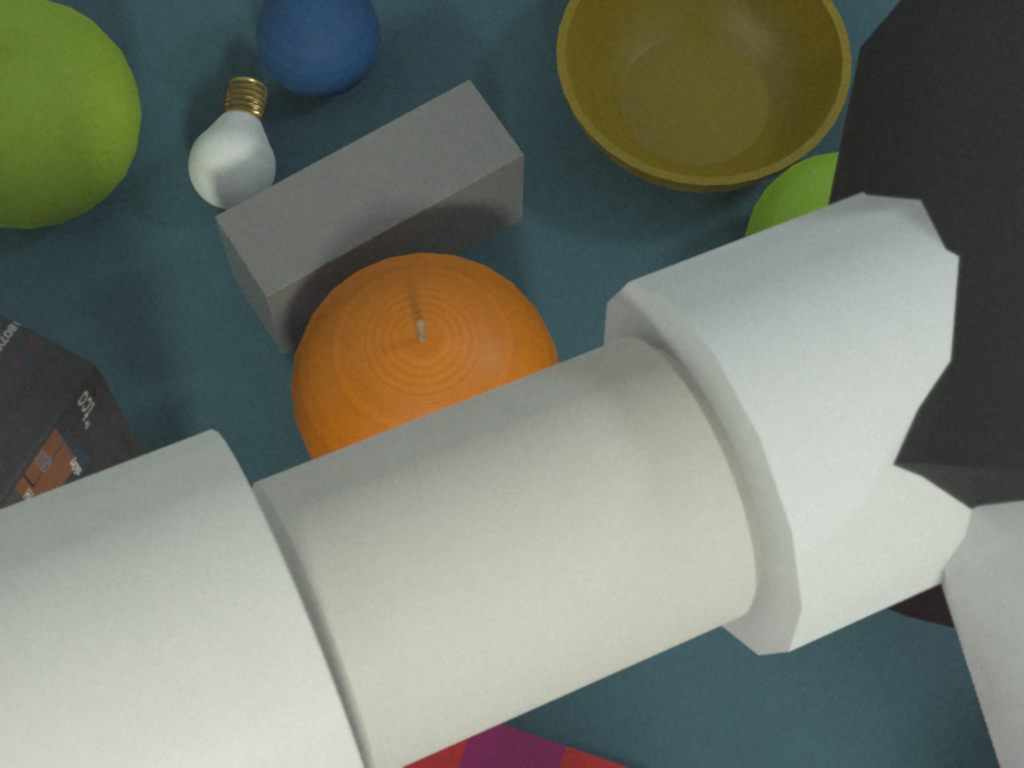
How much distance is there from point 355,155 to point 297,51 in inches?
2.01

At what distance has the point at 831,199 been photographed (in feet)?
0.985

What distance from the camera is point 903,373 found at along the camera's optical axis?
0.252 metres

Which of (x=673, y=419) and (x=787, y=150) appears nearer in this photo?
(x=673, y=419)

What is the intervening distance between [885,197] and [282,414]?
12.72 inches

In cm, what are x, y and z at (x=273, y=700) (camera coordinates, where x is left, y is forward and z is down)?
(3.1, 22.6, 4.1)

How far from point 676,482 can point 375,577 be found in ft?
0.150

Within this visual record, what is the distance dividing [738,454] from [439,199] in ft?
0.999

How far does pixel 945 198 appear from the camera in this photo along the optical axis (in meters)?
0.267

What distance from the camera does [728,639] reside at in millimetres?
542

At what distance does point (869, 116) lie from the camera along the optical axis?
0.965 feet

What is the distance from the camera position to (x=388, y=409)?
0.494 metres

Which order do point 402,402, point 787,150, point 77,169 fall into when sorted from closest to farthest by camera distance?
1. point 402,402
2. point 77,169
3. point 787,150

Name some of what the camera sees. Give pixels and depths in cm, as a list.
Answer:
- bowl (704,85): 61.2 cm
- ball (318,44): 57.8 cm

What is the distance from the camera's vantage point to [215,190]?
57.6cm

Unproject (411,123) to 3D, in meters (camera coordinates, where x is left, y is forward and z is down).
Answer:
(0.032, 0.558, -0.084)

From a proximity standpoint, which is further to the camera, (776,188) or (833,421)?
(776,188)

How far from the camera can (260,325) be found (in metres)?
0.580
